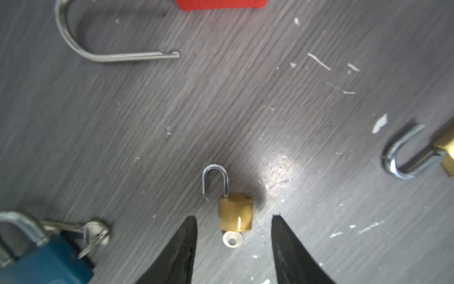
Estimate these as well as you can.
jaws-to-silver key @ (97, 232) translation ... 8.8 cm left, 1.2 cm down and 0.6 cm forward
